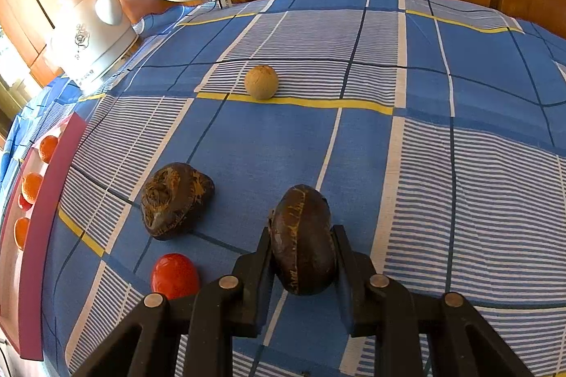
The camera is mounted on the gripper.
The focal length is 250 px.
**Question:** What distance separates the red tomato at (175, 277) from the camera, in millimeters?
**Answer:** 101 millimeters.

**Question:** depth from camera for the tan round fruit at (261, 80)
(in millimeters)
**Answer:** 169 millimeters.

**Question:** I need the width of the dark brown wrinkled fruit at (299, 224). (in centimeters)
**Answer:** 2.4 centimeters.

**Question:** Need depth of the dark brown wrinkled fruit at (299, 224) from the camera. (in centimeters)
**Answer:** 9.1 centimeters.

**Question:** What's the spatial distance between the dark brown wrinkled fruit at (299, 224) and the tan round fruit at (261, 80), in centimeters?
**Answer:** 11.7 centimeters.

